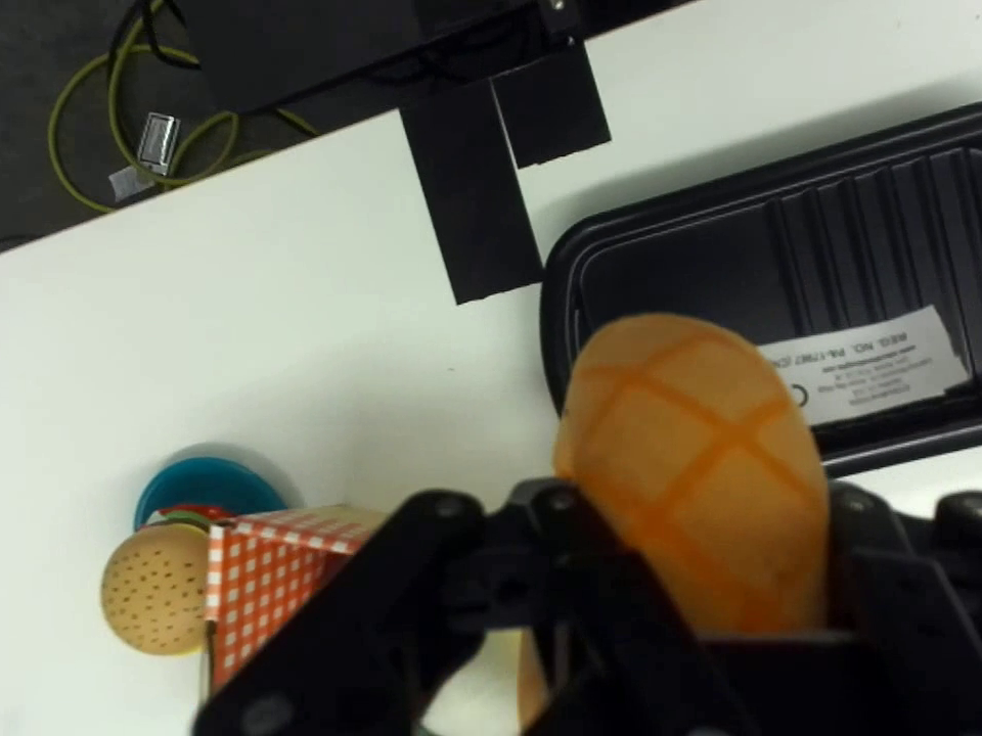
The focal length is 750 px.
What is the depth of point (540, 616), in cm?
11.3
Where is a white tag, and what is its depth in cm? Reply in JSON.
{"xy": [868, 369], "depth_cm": 37.7}
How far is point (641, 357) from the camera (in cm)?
14.6
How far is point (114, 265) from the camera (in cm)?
42.7
